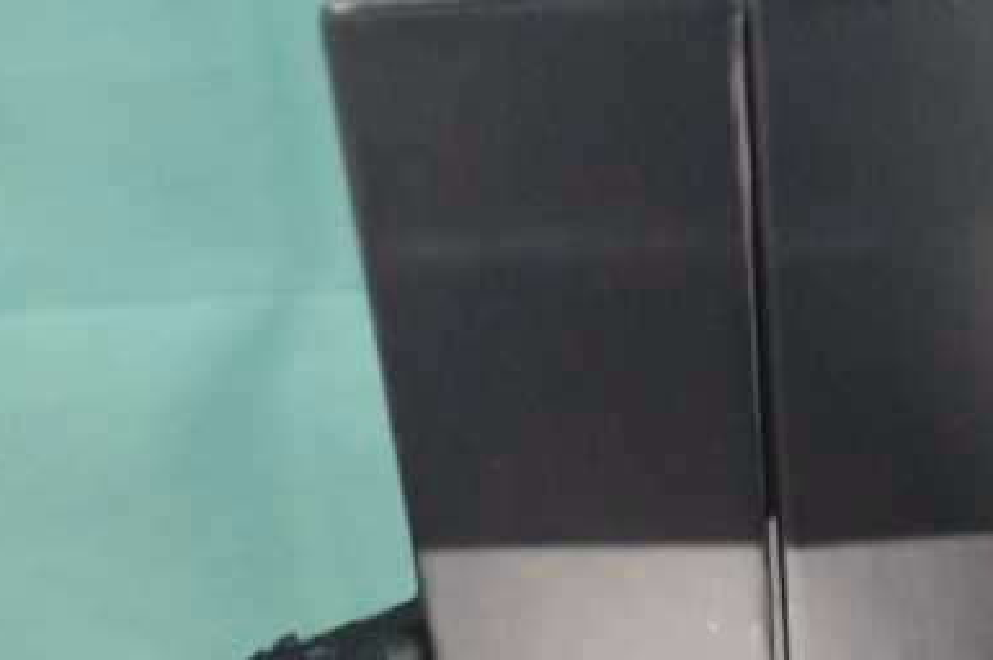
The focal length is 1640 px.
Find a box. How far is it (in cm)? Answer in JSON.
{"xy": [548, 132], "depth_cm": 12.2}
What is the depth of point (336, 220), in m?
0.31
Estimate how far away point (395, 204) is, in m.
0.12
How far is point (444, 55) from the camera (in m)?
0.12
